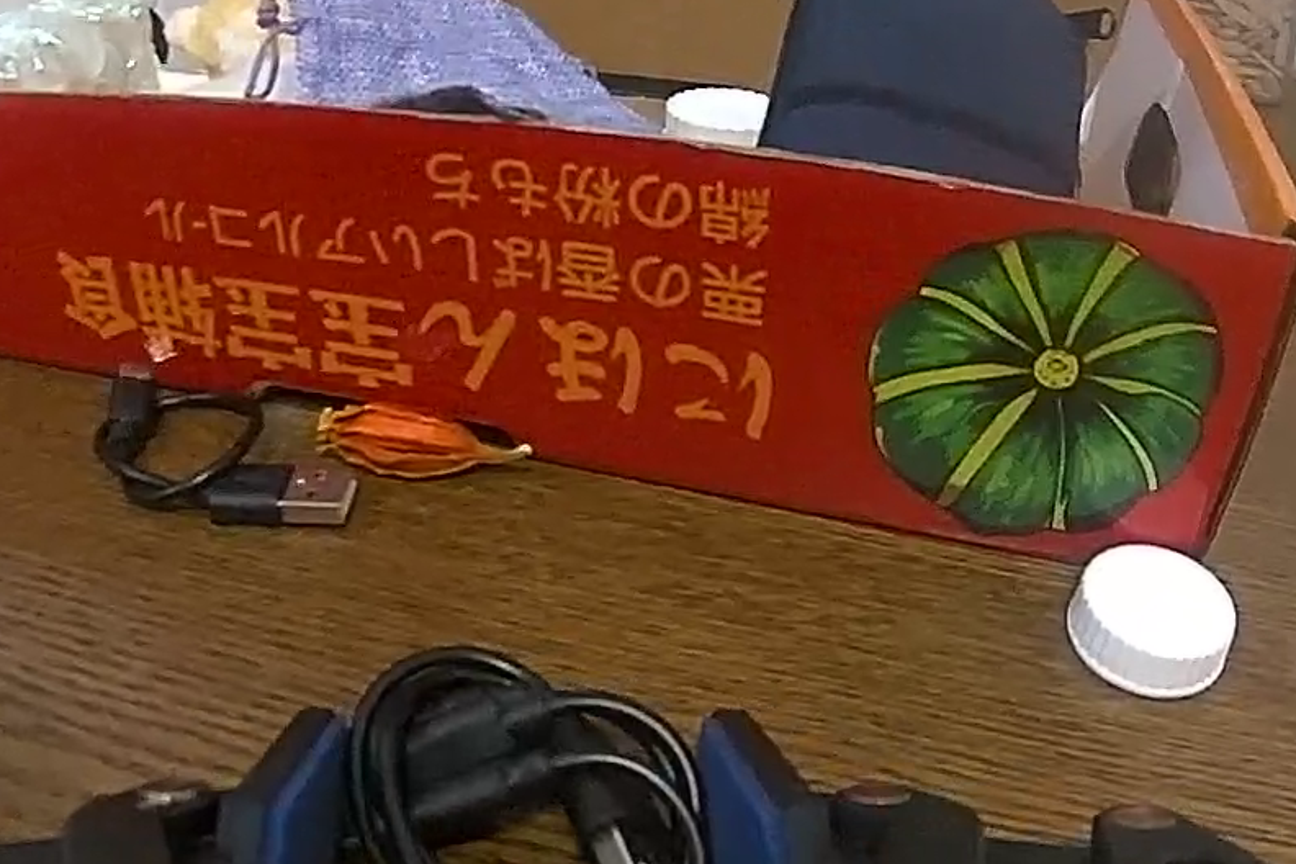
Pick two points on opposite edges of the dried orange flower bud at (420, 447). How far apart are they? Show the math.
True size ≈ 4.0 cm
Edges: (315, 428), (515, 464)
Apparent size = √((515 - 315)² + (464 - 428)²) = 203 px
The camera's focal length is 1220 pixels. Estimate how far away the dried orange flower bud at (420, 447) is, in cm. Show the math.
Distance = focal length × true size / apparent size = 1220 × 4.0 / 203 = 24.0 cm
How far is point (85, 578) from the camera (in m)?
0.217
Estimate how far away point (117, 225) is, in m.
0.241
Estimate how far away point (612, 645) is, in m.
0.200
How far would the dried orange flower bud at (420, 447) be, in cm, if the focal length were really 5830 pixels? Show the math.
Distance = focal length × true size / apparent size = 5830 × 4.0 / 203 = 114.9 cm
